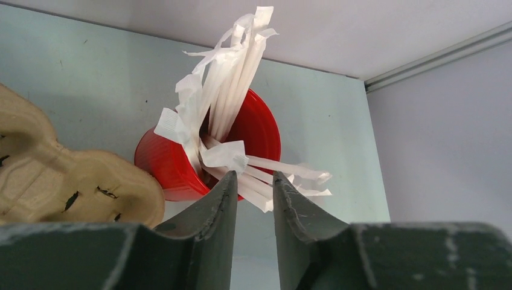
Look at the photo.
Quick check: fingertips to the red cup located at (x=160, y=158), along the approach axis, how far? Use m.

Roughly 0.063 metres.

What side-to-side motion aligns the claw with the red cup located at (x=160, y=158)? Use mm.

Best guess: 88 millimetres left.

